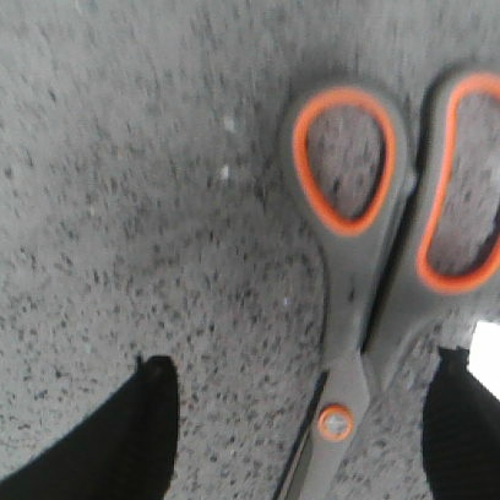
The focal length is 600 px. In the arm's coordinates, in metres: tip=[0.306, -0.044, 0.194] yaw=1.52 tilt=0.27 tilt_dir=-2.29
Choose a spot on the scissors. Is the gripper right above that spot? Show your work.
Scissors: at (386, 291)
Where the gripper would land: (348, 292)
Gap right in the picture ≈ 0.011 m
Gap up in the picture ≈ 0.002 m
Picture right, in the arm's axes = (cos(yaw), sin(yaw)) = (cos(1.52), sin(1.52)) = (0.051, 0.999)
Picture up, in the arm's axes = (-sin(yaw), cos(yaw)) = (-0.999, 0.051)
Move = gap right × picture right + gap up × picture up = 0.011 × (0.051, 0.999) + 0.002 × (-0.999, 0.051) = (-0.001, 0.011) m
Goal = tip + move = (0.306, -0.044) + (-0.001, 0.011) = (0.305, -0.033) m
Distance to move = √((-0.001)² + 0.011²) = 0.011 m
Lined up (within 0.02 m)? 0.011 < 0.02, so yes
